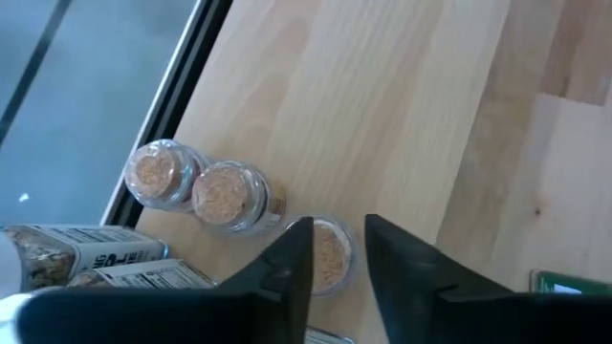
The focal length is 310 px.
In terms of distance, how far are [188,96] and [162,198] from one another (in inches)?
5.12

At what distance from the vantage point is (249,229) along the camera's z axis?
173 millimetres

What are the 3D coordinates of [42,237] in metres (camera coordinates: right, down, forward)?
(-0.125, 0.029, 0.144)

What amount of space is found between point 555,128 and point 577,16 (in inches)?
3.67

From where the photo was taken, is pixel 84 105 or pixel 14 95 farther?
pixel 14 95

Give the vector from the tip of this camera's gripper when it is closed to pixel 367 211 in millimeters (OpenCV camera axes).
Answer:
(28, 4, 88)

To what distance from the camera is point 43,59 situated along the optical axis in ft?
4.693

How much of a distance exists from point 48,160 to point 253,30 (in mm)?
1529

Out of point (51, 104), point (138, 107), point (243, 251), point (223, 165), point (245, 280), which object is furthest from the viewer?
point (51, 104)

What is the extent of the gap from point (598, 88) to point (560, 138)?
0.154 ft

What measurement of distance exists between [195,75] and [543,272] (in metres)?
0.307

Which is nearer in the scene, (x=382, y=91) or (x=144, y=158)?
(x=144, y=158)

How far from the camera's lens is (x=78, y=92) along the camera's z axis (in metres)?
1.356

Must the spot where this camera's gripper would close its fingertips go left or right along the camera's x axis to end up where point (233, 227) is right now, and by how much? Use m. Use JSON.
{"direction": "left", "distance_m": 0.048}

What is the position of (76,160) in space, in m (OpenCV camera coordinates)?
(-0.979, -0.062, 1.292)

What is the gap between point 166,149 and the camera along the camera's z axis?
167 mm

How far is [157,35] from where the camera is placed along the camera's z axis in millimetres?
1328

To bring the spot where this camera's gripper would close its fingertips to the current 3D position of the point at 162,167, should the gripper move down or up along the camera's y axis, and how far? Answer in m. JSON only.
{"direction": "up", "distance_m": 0.023}

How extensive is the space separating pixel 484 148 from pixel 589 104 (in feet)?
0.264

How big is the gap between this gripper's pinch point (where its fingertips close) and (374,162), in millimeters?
102

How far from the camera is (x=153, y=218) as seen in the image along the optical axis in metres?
0.223

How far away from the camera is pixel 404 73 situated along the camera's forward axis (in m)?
0.210

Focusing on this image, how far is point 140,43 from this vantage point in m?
1.338

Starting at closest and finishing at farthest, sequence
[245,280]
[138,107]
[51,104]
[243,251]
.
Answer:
1. [245,280]
2. [243,251]
3. [138,107]
4. [51,104]

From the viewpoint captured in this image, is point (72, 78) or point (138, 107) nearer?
point (138, 107)

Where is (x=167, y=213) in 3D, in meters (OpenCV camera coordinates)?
(-0.101, 0.028, 0.222)

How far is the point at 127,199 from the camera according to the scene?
25.7cm
